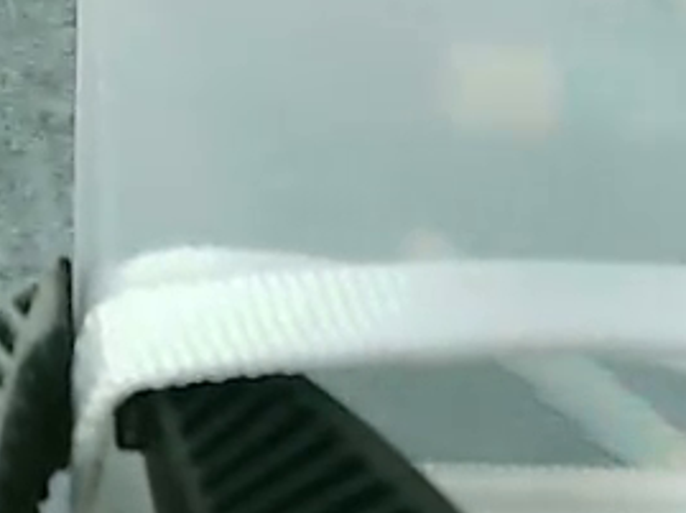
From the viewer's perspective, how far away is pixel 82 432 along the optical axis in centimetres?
11.7

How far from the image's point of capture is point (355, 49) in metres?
0.233

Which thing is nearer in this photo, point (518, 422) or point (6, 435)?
point (6, 435)

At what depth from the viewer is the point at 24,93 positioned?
231 millimetres

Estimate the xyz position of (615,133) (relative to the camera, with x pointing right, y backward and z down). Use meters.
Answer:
(0.055, -0.239, -0.025)

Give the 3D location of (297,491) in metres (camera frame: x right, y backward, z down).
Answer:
(-0.004, -0.098, 0.019)

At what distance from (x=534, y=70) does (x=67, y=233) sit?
0.334 feet

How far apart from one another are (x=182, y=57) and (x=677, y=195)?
101mm

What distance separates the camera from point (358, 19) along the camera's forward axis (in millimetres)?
235

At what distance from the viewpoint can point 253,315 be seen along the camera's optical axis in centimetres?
11.5

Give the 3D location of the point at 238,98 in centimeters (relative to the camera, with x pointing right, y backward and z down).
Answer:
(-2.0, -22.2, -3.1)

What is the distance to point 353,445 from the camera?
0.338 feet

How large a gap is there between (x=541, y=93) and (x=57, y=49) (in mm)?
101

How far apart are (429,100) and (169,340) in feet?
0.431

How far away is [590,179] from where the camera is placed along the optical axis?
0.234m

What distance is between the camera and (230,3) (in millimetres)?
230

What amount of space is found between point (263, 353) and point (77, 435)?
0.074ft

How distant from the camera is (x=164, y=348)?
112mm
